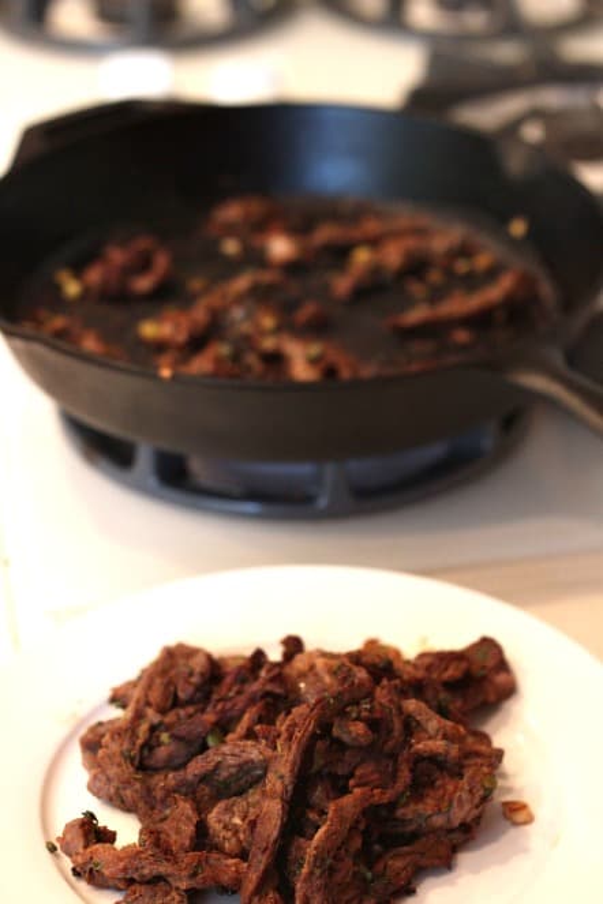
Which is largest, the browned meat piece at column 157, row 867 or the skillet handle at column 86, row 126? The skillet handle
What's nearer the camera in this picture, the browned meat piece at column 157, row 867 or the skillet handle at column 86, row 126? The browned meat piece
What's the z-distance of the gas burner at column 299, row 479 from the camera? 0.972 meters
